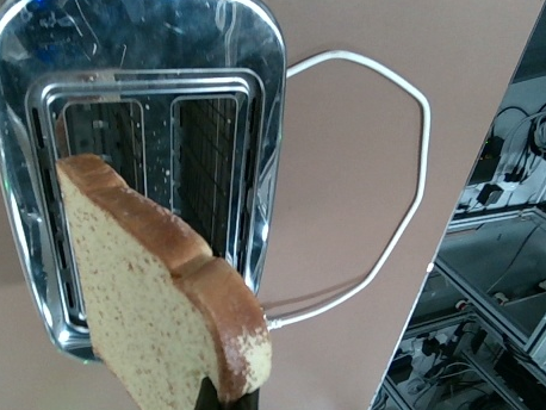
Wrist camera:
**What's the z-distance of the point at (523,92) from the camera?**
The camera is 65.4 in from the point at (523,92).

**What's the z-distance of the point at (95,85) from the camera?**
The camera is 8.6 in from the point at (95,85).

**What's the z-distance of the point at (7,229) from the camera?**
The camera is 16.6 in from the point at (7,229).

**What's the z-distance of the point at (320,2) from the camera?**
The camera is 17.5 in from the point at (320,2).

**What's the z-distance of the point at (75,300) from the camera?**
The camera is 11.0 in from the point at (75,300).

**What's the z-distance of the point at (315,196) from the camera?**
The camera is 22.2 in from the point at (315,196).

